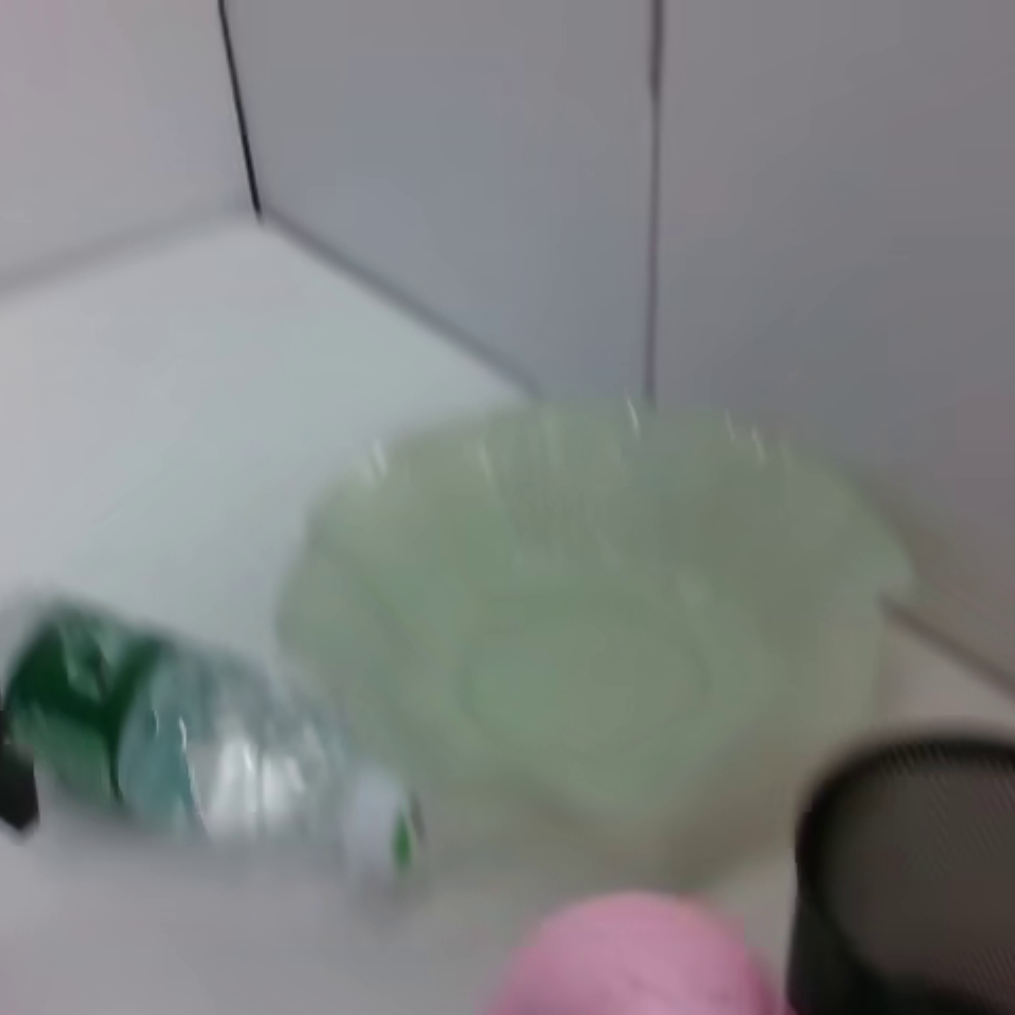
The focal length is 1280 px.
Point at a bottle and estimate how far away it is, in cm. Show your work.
Location: (161, 728)
Opposite edges: (164, 830), (227, 657)
Apparent span = sqrt((227 - 164)^2 + (830 - 657)^2) = 184 px
Actual span ≈ 6.2 cm
Depth = focal length * actual span / apparent span = 1280 * 6.2 / 184 = 43.1 cm
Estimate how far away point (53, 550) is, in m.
0.592
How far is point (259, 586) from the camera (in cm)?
55.5
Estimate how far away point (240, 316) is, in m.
0.755
